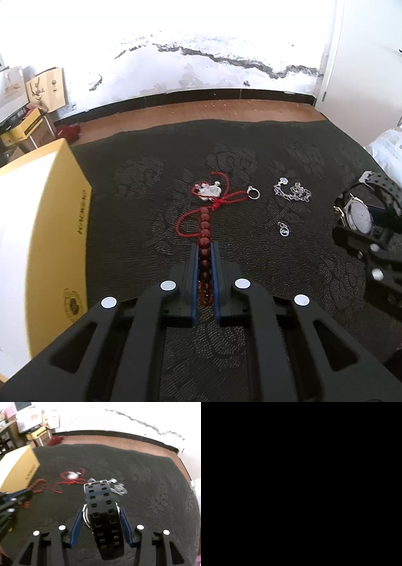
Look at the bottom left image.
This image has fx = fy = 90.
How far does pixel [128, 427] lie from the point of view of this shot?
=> 1.200 metres.
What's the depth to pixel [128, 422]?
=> 1.141 metres.
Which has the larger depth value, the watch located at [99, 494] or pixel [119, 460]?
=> Pixel [119, 460].
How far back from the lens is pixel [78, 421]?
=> 1.237 metres.
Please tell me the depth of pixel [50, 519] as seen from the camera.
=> 0.200 metres.
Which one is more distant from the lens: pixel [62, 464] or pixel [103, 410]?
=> Pixel [103, 410].
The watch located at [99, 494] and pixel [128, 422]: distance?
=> 1.491 metres.
